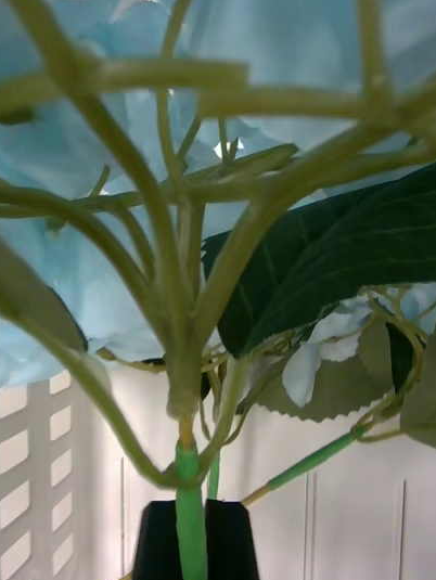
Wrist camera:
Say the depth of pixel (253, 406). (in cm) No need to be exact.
About 24 cm.
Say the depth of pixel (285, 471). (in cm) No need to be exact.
About 24 cm.
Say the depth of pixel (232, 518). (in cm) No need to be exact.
About 9 cm.
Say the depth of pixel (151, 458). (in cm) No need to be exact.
About 24 cm.
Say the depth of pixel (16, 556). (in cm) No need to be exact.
About 19 cm.
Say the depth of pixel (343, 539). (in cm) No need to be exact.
About 23 cm.
